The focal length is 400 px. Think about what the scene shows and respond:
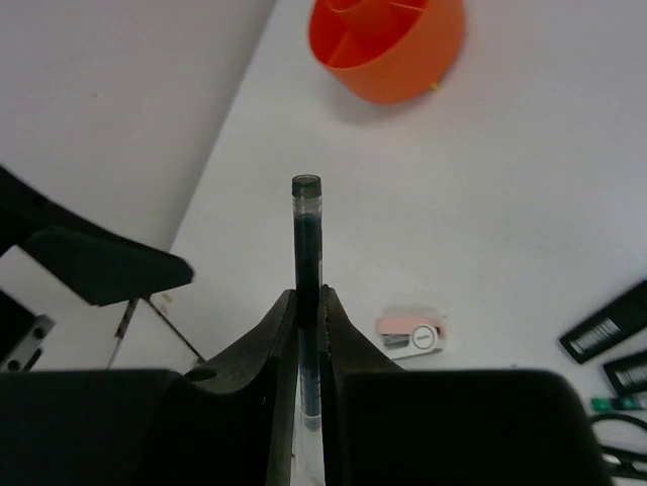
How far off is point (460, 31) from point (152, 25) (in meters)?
0.42

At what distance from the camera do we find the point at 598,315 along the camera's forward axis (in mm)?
293

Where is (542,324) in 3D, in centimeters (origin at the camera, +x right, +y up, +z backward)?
(17.6, -6.4, -32.2)

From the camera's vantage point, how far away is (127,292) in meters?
0.21

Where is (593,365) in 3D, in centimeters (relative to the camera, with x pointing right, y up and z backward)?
(20.1, -8.9, -29.6)

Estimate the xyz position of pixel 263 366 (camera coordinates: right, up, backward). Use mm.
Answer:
(-12, -23, -78)

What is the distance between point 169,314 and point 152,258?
469 millimetres

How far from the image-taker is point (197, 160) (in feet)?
2.22

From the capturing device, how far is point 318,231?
0.13 metres

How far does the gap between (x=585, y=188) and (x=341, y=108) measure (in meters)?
0.29

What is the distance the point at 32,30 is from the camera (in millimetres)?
473

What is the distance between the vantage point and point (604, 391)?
11.39 inches

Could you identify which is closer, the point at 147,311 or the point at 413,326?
the point at 413,326

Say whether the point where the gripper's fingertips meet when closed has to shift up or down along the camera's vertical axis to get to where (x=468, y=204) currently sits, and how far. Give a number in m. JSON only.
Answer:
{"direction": "up", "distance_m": 0.059}

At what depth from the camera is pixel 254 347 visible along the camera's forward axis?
0.09 meters

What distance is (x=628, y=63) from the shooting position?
1.064 feet

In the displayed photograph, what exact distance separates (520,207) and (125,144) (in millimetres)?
538

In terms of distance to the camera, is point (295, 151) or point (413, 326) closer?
point (413, 326)

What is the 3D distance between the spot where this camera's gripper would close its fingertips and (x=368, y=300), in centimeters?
27.9

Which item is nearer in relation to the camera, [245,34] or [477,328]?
[477,328]

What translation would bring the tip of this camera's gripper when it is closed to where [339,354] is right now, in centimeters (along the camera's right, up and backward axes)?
(0.8, -0.4, 6.5)

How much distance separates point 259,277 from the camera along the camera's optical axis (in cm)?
52.4

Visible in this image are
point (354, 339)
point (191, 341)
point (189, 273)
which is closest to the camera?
point (354, 339)

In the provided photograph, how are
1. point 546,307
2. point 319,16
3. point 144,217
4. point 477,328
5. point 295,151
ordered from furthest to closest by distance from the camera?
point 144,217, point 295,151, point 319,16, point 477,328, point 546,307

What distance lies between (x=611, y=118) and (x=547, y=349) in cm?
19.5

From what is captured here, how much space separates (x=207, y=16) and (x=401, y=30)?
0.36m

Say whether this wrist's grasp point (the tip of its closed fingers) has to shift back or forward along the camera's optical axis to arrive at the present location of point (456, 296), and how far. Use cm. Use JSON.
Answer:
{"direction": "forward", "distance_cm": 21.9}
